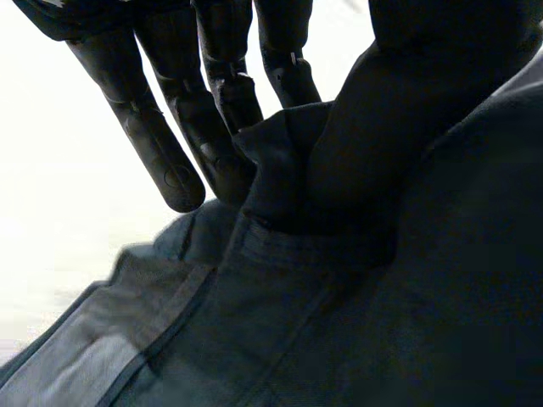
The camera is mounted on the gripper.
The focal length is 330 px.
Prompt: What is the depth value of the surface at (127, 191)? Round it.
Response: The surface at (127, 191) sits about 71 centimetres away.

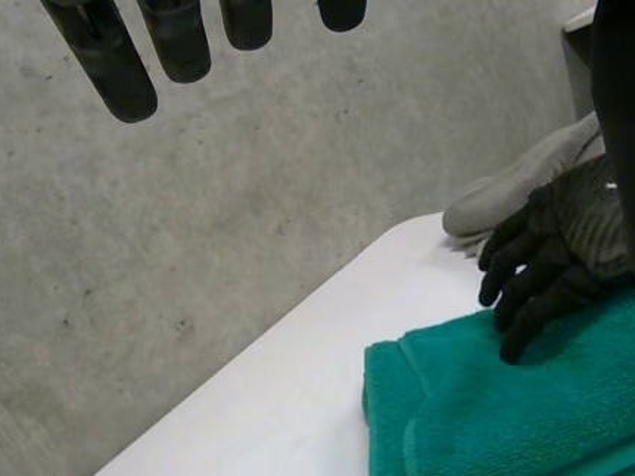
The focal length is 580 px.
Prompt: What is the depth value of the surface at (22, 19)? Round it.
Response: The surface at (22, 19) sits about 64 centimetres away.

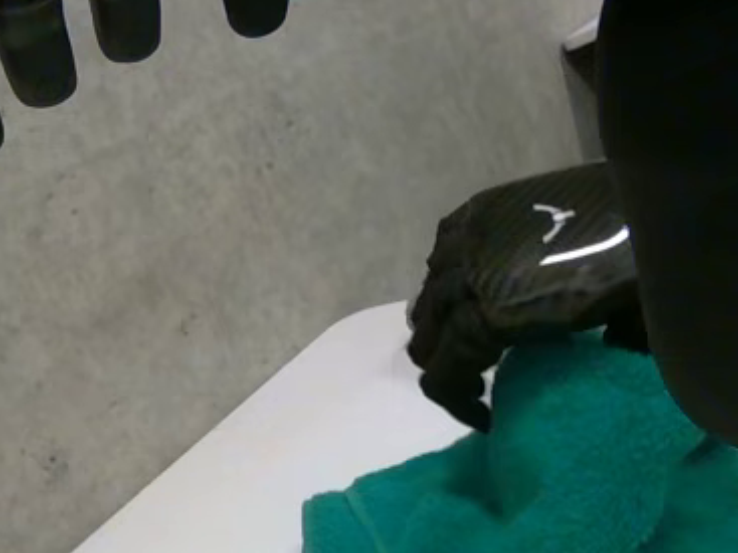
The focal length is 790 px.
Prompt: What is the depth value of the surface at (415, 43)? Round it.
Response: The surface at (415, 43) sits about 129 centimetres away.

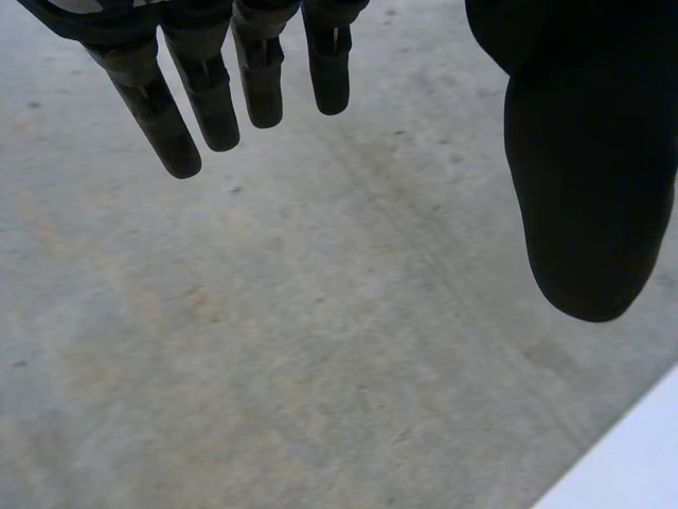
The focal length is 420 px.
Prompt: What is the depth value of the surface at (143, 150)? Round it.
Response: The surface at (143, 150) sits about 52 centimetres away.

